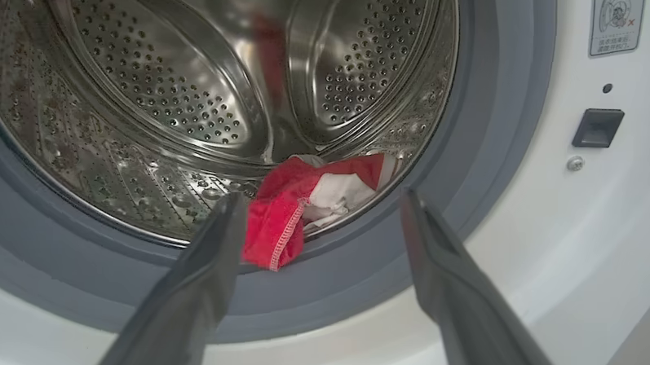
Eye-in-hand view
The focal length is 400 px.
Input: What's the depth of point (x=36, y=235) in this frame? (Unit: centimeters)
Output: Approximately 24.2 cm.
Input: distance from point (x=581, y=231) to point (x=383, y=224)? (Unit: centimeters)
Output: It comes to 12.2 cm.
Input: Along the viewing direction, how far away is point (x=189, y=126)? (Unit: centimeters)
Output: The camera is 53.4 cm from point (x=189, y=126).
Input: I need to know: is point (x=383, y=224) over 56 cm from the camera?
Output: No
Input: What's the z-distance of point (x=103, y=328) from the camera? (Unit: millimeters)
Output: Point (x=103, y=328) sits about 259 mm away.
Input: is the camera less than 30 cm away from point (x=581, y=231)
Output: Yes
